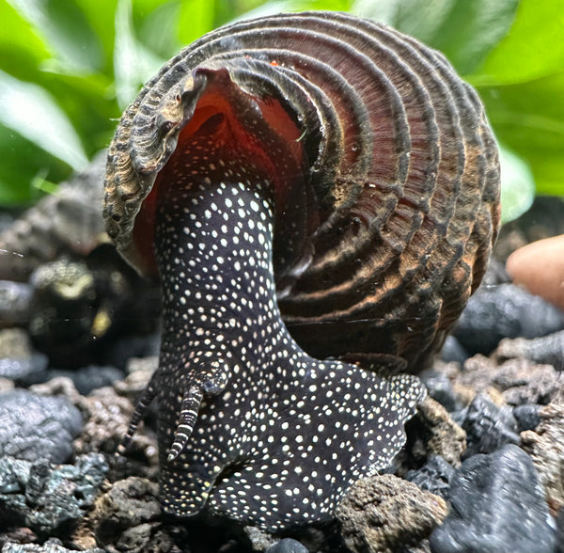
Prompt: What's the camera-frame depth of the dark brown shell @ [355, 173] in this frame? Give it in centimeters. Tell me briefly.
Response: Approximately 6.3 cm.

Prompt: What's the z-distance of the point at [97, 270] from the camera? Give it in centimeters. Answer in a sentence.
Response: Its depth is about 8.3 cm.

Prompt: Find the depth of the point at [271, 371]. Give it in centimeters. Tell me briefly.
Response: 6.1 cm or so.

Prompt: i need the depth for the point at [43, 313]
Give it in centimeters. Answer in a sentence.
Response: It's roughly 8.1 cm from the lens.

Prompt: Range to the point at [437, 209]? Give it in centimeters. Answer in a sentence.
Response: I'd say 6.3 cm.

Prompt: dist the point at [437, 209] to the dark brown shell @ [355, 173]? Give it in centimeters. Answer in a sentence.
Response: I get 0.6 cm.

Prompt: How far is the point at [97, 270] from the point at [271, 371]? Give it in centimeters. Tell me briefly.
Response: Best guess: 2.8 cm.

